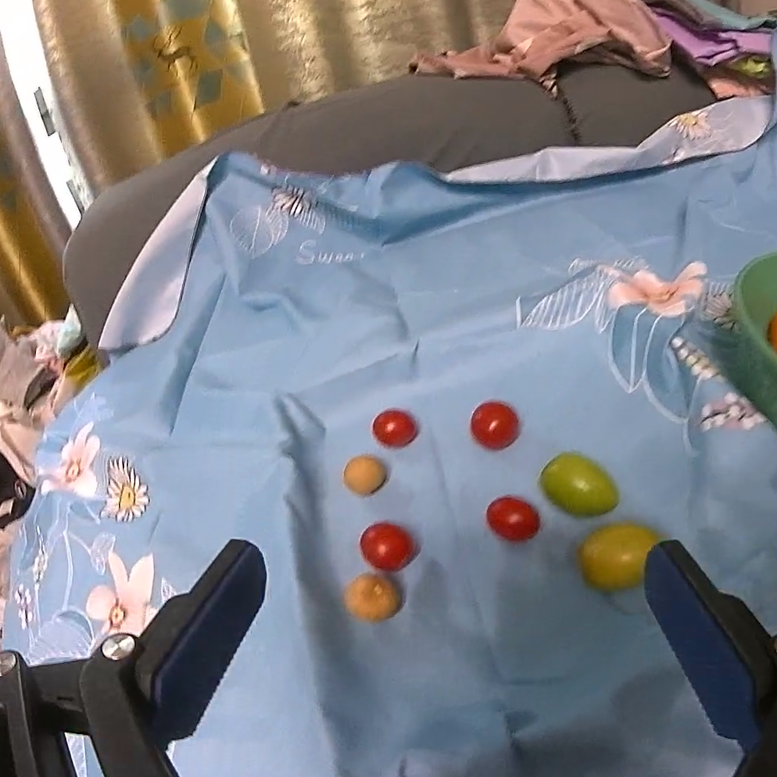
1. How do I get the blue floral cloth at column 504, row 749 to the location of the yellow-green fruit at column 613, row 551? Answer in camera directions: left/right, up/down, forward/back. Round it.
Right 6 cm, up 7 cm, forward 6 cm.
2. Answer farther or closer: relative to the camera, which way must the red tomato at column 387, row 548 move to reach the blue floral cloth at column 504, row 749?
Closer.
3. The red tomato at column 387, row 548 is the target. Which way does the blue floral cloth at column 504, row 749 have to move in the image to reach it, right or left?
Left.
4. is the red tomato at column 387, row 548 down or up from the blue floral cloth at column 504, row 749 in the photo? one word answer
Up.
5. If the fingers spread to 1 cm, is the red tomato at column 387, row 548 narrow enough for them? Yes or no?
No.
